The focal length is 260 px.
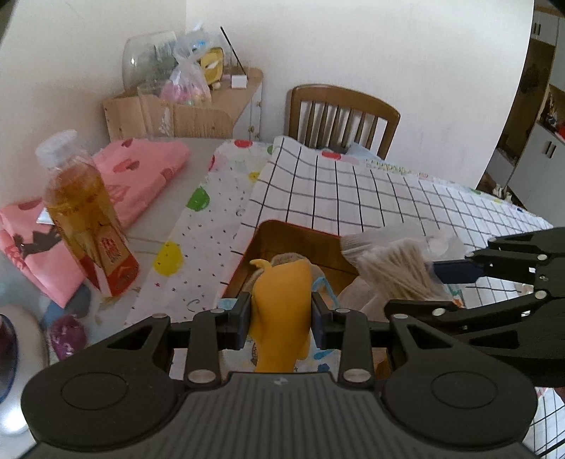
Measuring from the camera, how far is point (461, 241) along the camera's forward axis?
372 millimetres

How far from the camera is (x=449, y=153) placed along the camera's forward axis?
111.8cm

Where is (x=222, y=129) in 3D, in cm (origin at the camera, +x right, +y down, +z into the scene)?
(-12.8, -23.4, 54.6)

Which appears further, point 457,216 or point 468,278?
point 457,216

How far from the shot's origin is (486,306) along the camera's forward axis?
0.099 metres

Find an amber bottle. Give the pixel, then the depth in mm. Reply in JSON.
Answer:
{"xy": [85, 219], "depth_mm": 190}

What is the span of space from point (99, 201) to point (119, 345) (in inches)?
7.27

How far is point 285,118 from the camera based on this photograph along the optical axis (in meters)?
1.101

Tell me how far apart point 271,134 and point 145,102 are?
748mm

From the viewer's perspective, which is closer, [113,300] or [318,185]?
[113,300]

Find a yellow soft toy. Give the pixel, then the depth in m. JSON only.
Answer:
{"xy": [283, 300], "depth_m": 0.126}

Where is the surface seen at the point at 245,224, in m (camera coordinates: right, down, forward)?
(-0.047, -0.014, 0.358)

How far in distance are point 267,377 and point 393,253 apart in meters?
0.152

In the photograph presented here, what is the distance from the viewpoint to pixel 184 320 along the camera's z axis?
25.5 centimetres

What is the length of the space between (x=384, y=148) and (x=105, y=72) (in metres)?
1.012

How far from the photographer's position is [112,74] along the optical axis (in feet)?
1.614

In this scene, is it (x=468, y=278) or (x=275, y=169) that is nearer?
(x=468, y=278)

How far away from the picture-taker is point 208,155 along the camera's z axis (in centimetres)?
48.7

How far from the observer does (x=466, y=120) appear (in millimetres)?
975
